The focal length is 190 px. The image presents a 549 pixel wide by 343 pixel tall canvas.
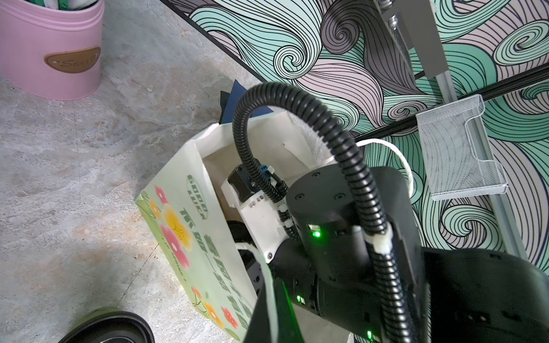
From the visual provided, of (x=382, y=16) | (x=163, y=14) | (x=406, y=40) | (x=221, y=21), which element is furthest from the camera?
(x=221, y=21)

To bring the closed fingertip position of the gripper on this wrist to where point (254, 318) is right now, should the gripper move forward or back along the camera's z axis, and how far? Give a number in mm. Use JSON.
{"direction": "back", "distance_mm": 26}

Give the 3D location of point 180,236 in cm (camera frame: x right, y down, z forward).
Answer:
(-10.2, 6.4, 21.9)

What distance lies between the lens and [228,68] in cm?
51.4

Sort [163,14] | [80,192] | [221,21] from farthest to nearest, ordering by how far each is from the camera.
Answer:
[221,21]
[163,14]
[80,192]

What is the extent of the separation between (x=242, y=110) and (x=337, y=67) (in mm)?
602

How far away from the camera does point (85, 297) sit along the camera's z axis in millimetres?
255

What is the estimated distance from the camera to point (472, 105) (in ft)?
1.841

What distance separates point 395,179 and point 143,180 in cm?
36.2

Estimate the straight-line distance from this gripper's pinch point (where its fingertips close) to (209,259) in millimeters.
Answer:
110

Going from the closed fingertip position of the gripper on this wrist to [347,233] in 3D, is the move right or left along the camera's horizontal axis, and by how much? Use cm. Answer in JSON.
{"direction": "right", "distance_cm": 4.0}

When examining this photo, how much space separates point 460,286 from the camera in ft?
0.364

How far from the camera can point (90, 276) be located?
26.2cm

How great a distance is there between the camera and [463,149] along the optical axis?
550 millimetres

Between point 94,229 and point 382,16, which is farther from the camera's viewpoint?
point 382,16

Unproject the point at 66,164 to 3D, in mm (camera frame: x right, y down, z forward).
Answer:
(-286, -16, 270)

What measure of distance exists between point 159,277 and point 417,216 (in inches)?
29.98

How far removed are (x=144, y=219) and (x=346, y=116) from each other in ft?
2.453

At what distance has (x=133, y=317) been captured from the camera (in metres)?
0.199

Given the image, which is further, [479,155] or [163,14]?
[479,155]

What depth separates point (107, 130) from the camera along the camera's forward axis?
1.018 feet

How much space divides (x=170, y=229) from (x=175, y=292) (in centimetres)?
15.3

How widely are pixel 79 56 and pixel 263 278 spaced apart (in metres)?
0.317

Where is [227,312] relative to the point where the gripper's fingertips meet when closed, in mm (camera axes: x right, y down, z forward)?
(-45, 84, 111)

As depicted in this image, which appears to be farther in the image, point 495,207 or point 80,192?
point 495,207

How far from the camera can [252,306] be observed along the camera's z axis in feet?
0.522

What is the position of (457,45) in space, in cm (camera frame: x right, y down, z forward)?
(48.5, -31.8, 49.8)
